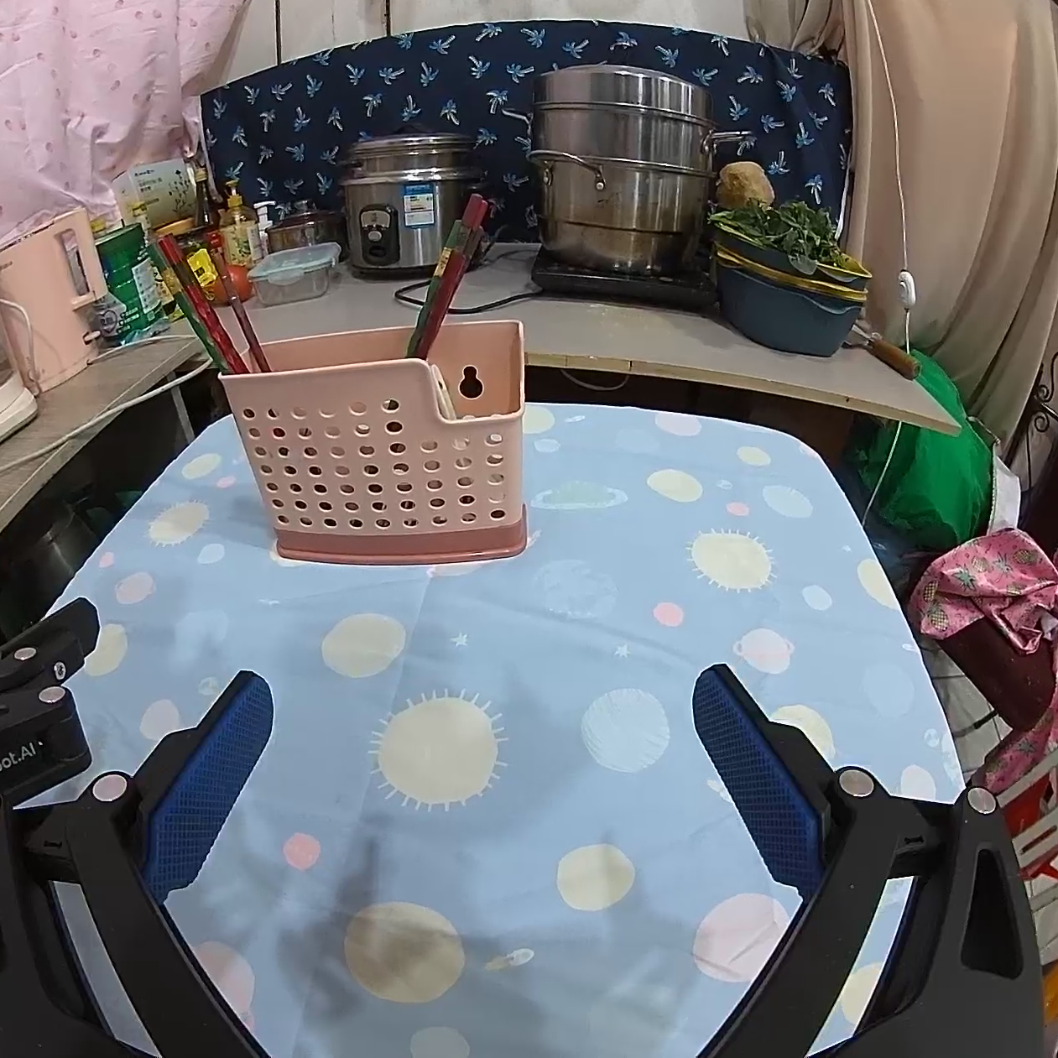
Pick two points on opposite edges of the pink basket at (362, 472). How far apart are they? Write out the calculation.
Actual size ≈ 15.9 cm
Edge pixels: (370, 330), (385, 563)
Size in the image = sqrt((385 - 370)^2 + (563 - 330)^2) = 233 px
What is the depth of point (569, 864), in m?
0.20
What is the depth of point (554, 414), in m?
0.51
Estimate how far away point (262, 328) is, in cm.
67.5
